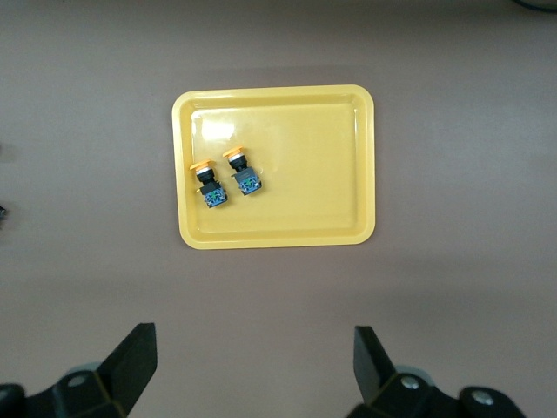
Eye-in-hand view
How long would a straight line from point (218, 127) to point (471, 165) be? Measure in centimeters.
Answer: 44.7
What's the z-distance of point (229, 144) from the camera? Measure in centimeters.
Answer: 59.0
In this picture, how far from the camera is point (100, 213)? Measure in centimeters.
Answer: 60.4
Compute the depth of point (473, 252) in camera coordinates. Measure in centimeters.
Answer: 59.9
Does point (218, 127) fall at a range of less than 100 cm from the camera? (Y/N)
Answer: Y.
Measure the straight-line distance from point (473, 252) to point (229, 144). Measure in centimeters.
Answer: 47.5
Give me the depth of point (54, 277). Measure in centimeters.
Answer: 61.7
